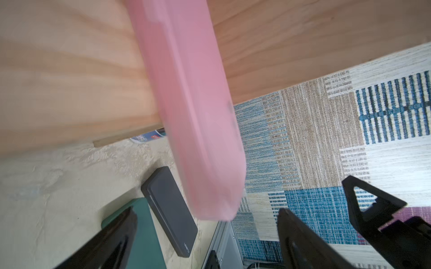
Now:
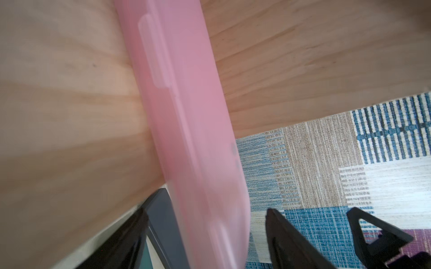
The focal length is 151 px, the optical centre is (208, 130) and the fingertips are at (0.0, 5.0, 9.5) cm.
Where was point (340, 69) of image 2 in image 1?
[338, 25]
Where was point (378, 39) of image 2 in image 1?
out of view
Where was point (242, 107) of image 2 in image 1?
[239, 72]
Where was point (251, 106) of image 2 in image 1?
[248, 70]
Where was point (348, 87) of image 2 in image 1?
[345, 44]
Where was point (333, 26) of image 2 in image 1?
out of view
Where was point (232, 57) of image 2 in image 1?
[229, 20]
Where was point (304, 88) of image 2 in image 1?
[301, 48]
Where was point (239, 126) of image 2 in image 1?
[237, 92]
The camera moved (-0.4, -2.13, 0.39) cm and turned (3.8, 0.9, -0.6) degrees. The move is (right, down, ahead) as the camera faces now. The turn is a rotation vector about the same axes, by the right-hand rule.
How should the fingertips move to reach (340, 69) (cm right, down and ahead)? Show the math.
In image 1: (338, 25)
Lens distortion: small
Corrected for the turn = (338, 25) rotated by (-3.8, -0.9, 0.6) degrees = (330, 42)
Disparity in y = 42 - 69 = -27 px
Pixels from centre = 42 - 130 = -88 px
Depth = (focal length * move down - pixels from centre * move ahead) / disparity = (151 * (-2.13) - (-88) * 0.39) / (-27) = (-321.63 - (-34.32)) / (-27) = -287.31 / (-27) = 10.6 cm
Right of the camera ~ 9.3 cm
Down from the camera ~ -4.1 cm
From the fingertips = (right, down, depth) - fingertips = (9.3, -4.1, 10.6) - (0.0, 5.0, 9.5) = (9.3, -9.1, 1.1) cm
If I closed now, would that point be between the fingertips? no
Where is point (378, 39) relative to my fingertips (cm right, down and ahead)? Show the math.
In image 1: out of view, so can't triangulate
Depth by eye ~ 10.4 cm
Right of the camera ~ 11.8 cm
Down from the camera ~ -5.9 cm
From the fingertips = (right, down, depth) - fingertips = (11.8, -5.9, 10.4) - (0.0, 5.0, 9.5) = (11.8, -10.9, 0.9) cm
If I closed now, would that point be between the fingertips? no
